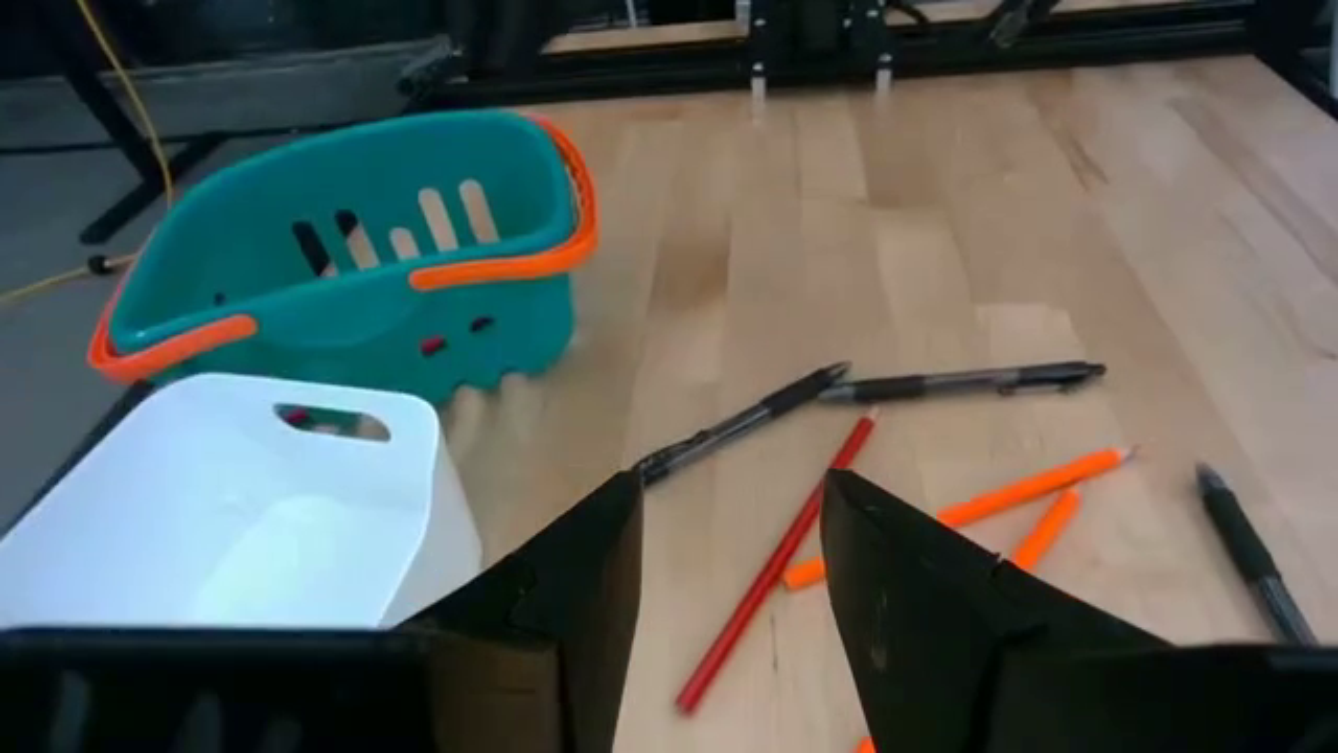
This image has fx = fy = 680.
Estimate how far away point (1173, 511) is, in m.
0.28
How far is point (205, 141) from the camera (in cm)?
261.2
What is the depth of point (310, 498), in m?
0.33
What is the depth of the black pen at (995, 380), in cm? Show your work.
Physical size ≈ 14.2 cm
Endpoints: (820, 393), (1103, 372)
Size in the image = √((1103 - 820)² + (393 - 372)²) = 284 px
Distance from the camera = focal length · physical size / size in the image = 680 · 14.2 / 284 = 34.0 cm
